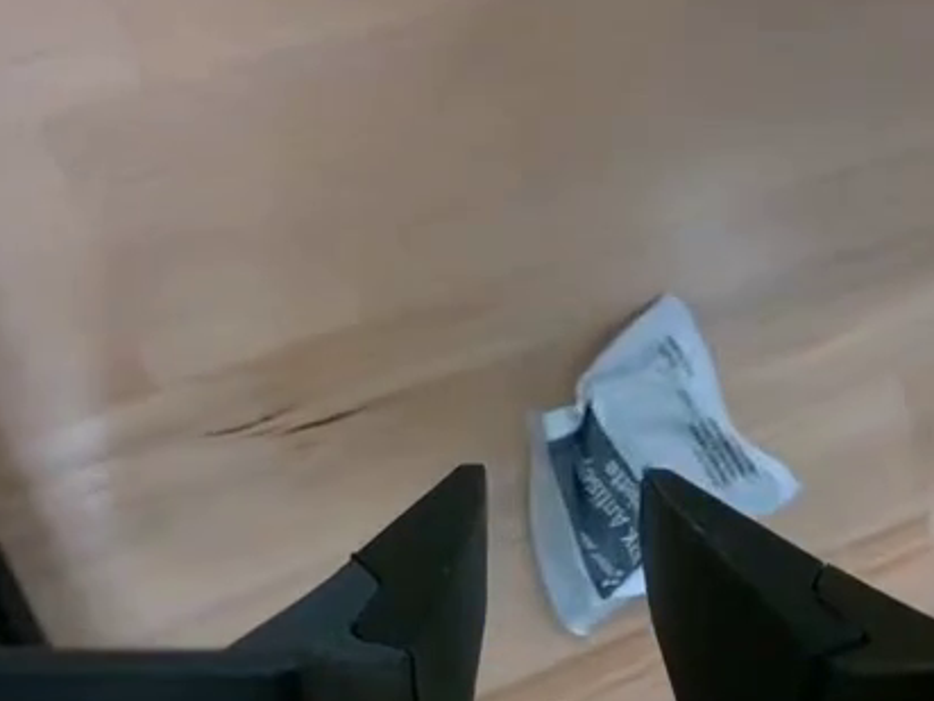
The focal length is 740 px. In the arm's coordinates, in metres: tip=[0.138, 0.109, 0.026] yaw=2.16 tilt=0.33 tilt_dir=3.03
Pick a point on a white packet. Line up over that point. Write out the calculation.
White packet: at (647, 420)
Where the gripper would land: (530, 474)
Offset right in the image ~ 0.022 m
Offset up in the image ~ 0.010 m
Image right, in the arm's axes = (cos(yaw), sin(yaw)) = (cos(2.16), sin(2.16)) = (-0.556, 0.831)
Image up, in the arm's axes = (-sin(yaw), cos(yaw)) = (-0.831, -0.556)
Move = offset right * image right + offset up * image up = 0.022 * (-0.556, 0.831) + 0.010 * (-0.831, -0.556) = (-0.021, 0.013) m
Target = tip + move = (0.138, 0.109) + (-0.021, 0.013) = (0.117, 0.122) m
Length of the move = sqrt((-0.021)**2 + 0.013**2) = 0.025 m
Lined up before moving (within 0.02 m)? 0.025 >= 0.02, so no
